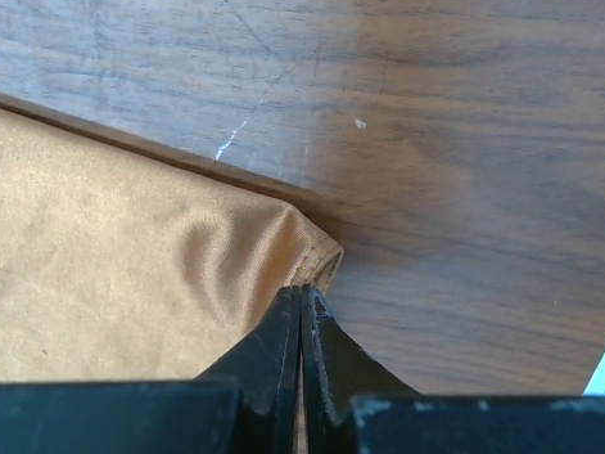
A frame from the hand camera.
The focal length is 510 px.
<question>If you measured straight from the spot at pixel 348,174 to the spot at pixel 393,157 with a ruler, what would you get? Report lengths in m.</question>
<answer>The distance is about 0.015 m.</answer>
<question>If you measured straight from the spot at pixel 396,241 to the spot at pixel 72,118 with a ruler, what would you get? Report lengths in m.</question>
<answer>The distance is about 0.115 m.</answer>
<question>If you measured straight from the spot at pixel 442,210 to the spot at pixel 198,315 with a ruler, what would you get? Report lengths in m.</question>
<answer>The distance is about 0.096 m.</answer>
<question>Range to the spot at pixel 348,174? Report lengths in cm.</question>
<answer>I'd estimate 16.2 cm.</answer>
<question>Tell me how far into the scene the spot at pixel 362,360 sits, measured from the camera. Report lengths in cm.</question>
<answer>About 9.0 cm.</answer>
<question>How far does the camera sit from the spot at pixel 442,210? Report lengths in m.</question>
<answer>0.163 m from the camera.</answer>
